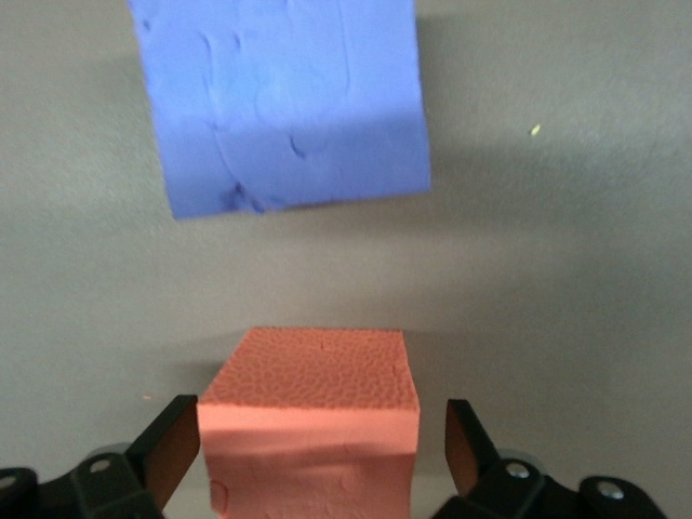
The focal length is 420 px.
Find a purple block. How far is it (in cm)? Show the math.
Position in the image: (287, 103)
Edge pixels: (152, 110), (419, 84)
Size in pixels = sqrt((419 - 152)**2 + (110 - 84)**2) = 268 px
True size ~ 5.9 cm
Distance from the camera = focal length * true size / size in pixels = 420 * 5.9 / 268 = 9.2 cm
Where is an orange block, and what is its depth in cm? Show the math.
Position in the image: (308, 413)
Edge pixels: (199, 423), (417, 423)
Size in pixels = 417 - 199 = 218 px
True size ~ 5.9 cm
Distance from the camera = focal length * true size / size in pixels = 420 * 5.9 / 218 = 11.4 cm
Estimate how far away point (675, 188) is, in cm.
15.3
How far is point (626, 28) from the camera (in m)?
0.14
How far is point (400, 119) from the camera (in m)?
0.09
